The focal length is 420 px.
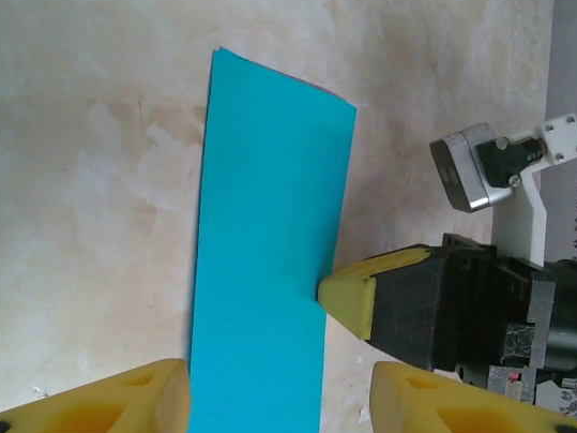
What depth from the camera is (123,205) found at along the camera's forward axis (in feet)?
0.50

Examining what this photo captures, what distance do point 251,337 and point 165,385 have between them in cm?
12.9

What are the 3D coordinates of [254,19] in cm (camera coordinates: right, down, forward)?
(-1.6, -9.1, 19.6)

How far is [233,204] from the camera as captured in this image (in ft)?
0.63

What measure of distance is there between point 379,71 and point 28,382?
25.3 cm

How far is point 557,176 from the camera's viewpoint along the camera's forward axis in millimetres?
674

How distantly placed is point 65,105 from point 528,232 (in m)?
0.20

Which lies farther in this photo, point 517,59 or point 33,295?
point 517,59

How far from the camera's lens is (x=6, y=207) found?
12.5 cm

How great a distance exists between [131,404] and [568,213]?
0.75 meters

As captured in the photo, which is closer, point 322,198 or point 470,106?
point 322,198

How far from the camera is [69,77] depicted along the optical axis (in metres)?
0.14

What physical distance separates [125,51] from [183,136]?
0.122 feet

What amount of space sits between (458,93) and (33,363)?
0.37 metres

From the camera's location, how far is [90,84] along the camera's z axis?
142mm

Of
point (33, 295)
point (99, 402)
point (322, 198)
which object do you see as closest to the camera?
point (99, 402)

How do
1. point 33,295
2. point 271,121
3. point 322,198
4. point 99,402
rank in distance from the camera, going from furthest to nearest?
point 322,198 > point 271,121 > point 33,295 > point 99,402

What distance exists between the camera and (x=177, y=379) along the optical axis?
0.08 meters

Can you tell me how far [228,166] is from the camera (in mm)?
188

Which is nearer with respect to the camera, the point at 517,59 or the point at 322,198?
the point at 322,198

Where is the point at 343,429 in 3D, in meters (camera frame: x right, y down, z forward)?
(0.035, 0.138, 0.269)

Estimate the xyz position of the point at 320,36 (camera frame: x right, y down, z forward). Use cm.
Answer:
(1.7, -9.7, 23.1)

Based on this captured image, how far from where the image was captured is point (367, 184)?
0.28m
